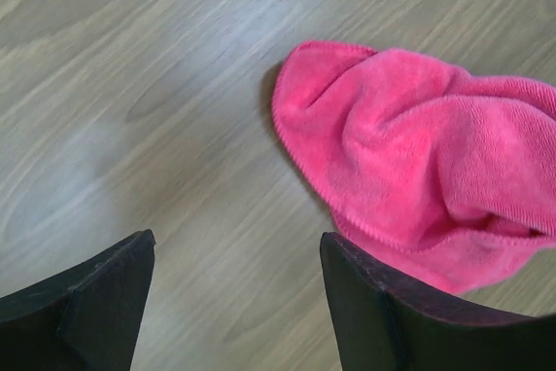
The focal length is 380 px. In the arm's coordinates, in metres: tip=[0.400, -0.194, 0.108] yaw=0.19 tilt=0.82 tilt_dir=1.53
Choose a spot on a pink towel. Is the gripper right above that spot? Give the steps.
Pink towel: at (431, 160)
Going straight down, the gripper lands at: (207, 209)
Gap right in the image ≈ 0.139 m
Gap up in the image ≈ 0.029 m
Image right, in the arm's axes = (cos(yaw), sin(yaw)) = (cos(0.19), sin(0.19)) = (0.982, 0.189)
Image up, in the arm's axes = (-sin(yaw), cos(yaw)) = (-0.189, 0.982)
Move = gap right × image right + gap up × image up = 0.139 × (0.982, 0.189) + 0.029 × (-0.189, 0.982) = (0.131, 0.055) m
Target = tip + move = (0.400, -0.194) + (0.131, 0.055) = (0.531, -0.139) m
Length of the move = √(0.131² + 0.055²) = 0.142 m
Lined up (within 0.02 m)? 0.142 ≥ 0.02, so no
